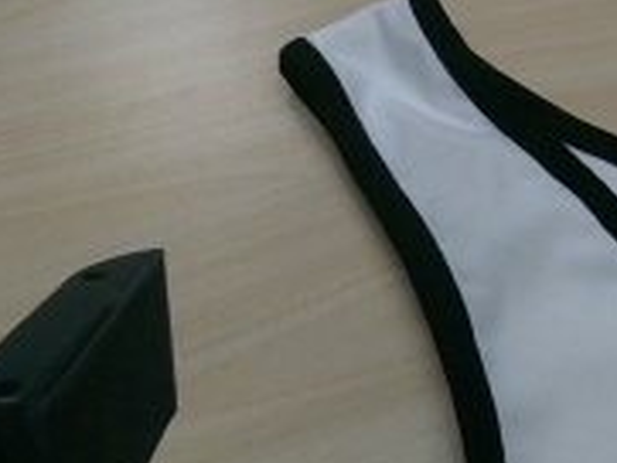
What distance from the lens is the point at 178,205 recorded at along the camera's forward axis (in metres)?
0.20

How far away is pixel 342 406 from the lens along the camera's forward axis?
0.16 meters

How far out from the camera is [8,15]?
252 mm

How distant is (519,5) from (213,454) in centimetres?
16.5

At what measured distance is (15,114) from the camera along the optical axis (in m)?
0.22

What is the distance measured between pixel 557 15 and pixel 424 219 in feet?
0.30

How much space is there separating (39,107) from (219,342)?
0.10 m

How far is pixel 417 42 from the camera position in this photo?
0.731 feet

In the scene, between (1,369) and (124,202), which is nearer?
(1,369)

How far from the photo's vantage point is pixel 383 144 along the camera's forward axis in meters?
0.20

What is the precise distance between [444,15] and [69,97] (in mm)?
116

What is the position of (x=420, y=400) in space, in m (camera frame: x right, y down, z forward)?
(0.025, 0.036, 0.157)

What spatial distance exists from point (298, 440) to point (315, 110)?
9.5 centimetres

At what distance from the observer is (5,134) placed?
0.22 m

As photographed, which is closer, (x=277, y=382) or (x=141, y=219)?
(x=277, y=382)

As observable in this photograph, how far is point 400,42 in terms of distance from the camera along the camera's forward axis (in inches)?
8.80

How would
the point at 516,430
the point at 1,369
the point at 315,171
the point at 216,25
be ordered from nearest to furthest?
the point at 1,369 → the point at 516,430 → the point at 315,171 → the point at 216,25

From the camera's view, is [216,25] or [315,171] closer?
[315,171]

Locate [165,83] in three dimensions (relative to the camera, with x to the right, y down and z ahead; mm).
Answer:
(-42, -44, 225)

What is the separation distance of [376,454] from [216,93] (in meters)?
0.12

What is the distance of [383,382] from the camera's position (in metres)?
0.16

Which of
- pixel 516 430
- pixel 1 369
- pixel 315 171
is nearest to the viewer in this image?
pixel 1 369

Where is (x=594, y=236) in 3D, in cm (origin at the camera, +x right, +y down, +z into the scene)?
(7.1, 0.1, 17.6)
